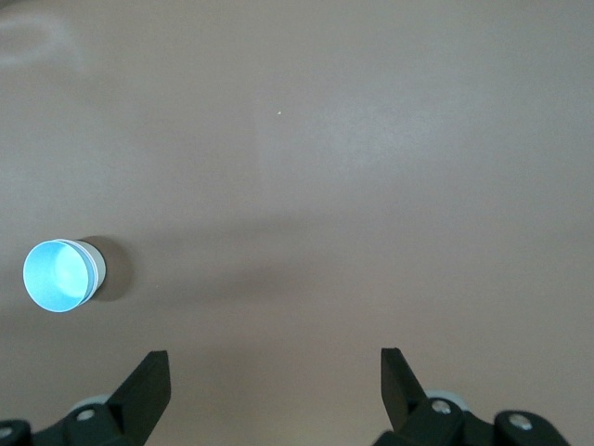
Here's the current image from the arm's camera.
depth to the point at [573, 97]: 57.0 centimetres.
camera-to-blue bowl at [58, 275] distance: 61.5 centimetres.
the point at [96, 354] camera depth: 67.3 centimetres.
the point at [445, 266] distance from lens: 61.6 centimetres.
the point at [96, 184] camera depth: 63.1 centimetres.
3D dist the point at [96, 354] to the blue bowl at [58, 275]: 17.1 centimetres.
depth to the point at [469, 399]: 64.6 centimetres.
